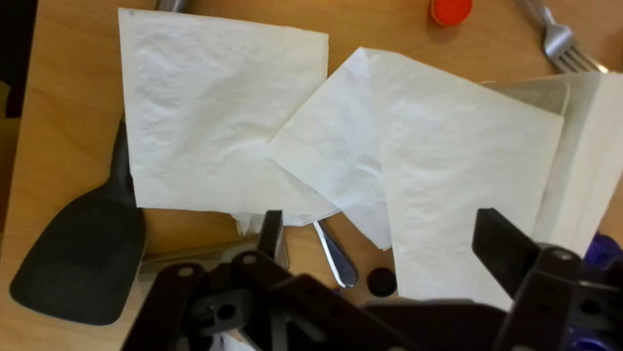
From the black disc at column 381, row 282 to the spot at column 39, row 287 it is 30.9 cm.
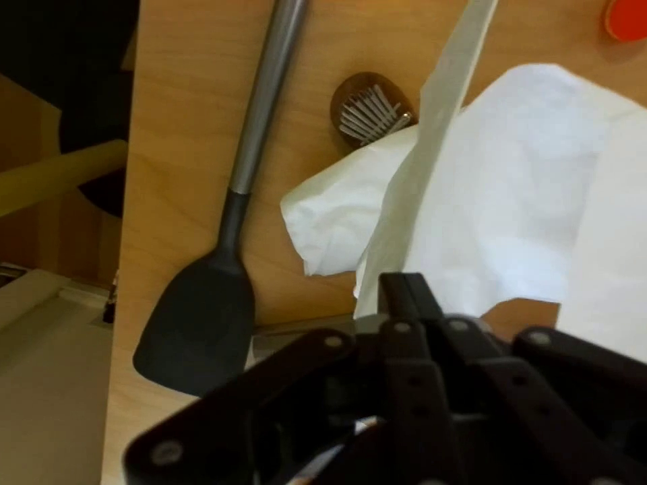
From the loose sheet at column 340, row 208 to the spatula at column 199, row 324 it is 15.7 cm.
